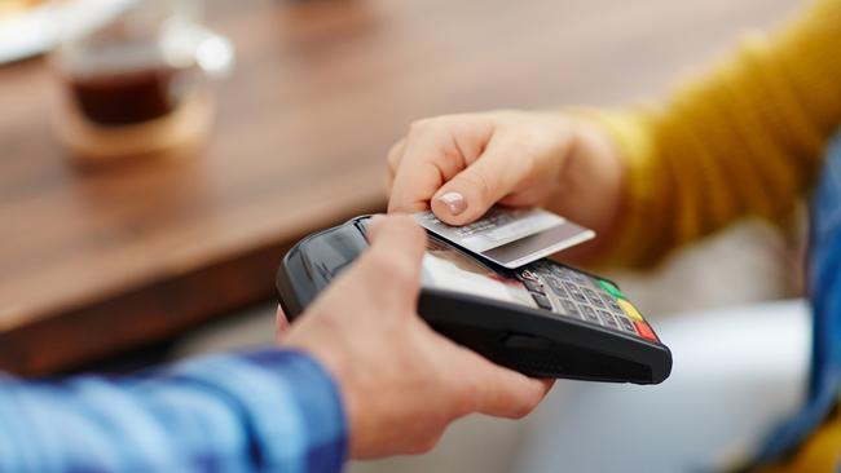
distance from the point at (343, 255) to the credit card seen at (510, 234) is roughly 86 mm
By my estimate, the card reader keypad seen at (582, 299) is 627 mm from the camera.
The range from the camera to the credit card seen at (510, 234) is 654 mm.
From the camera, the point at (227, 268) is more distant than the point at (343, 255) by 242 mm.
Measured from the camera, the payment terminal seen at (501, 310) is 582 mm away.
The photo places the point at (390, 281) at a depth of 558 mm.
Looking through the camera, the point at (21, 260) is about 835 mm away.
